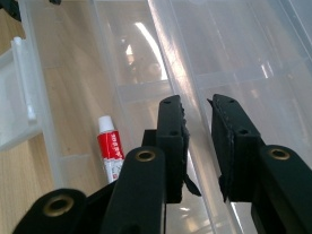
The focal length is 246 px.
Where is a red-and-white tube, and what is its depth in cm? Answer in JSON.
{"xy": [111, 152], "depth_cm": 23.4}
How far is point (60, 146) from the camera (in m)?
0.241
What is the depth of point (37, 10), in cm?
19.2
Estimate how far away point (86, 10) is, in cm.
31.3
